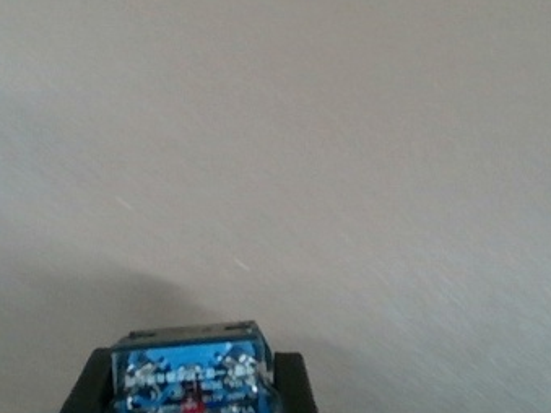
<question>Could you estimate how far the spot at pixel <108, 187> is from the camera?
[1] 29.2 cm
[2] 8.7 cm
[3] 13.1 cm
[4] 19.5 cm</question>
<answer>4</answer>
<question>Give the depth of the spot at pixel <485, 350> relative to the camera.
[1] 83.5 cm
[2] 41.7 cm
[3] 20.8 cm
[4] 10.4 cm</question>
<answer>3</answer>
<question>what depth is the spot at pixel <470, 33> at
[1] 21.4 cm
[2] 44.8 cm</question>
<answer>1</answer>
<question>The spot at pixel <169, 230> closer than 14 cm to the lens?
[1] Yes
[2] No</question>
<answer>2</answer>
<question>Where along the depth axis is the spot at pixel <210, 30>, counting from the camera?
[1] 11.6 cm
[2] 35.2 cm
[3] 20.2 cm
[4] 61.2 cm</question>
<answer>3</answer>
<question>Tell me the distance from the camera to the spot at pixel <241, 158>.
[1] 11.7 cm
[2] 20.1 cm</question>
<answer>2</answer>
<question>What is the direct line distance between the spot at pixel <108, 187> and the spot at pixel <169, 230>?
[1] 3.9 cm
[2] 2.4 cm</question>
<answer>2</answer>
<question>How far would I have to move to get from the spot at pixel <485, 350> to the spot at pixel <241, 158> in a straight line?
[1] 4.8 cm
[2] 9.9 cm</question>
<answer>2</answer>
